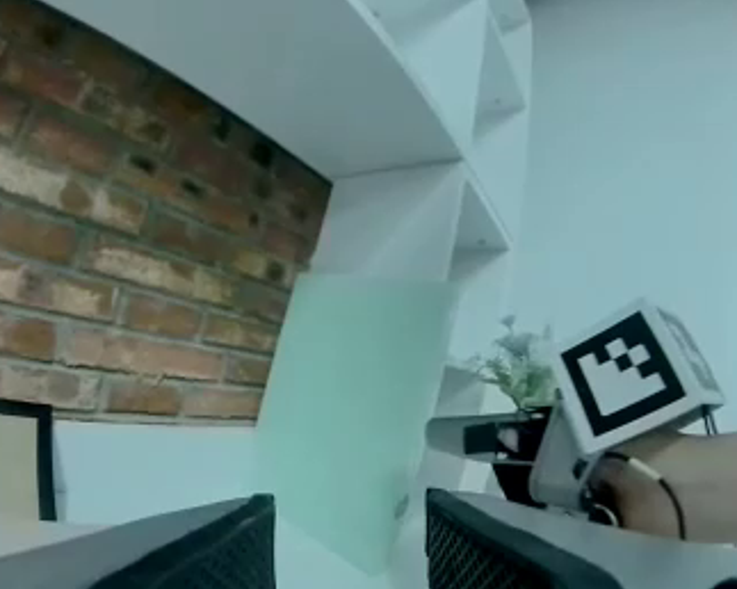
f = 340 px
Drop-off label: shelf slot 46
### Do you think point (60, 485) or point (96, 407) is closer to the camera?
point (60, 485)

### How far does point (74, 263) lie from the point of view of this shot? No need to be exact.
around 13 inches

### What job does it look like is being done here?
Handling a pale green panel near shelves

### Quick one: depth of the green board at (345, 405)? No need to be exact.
around 15 inches

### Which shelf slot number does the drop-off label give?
The label gives shelf slot 46.

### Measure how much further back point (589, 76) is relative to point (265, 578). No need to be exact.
around 32 inches

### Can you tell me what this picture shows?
A gripper's two dark-padded fingers point towards a pale green panel by white shelves and a brick wall, while an arm with a black-and-white marker cube reaches in from the right.

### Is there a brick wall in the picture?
Yes, there is a brick wall on the left side.

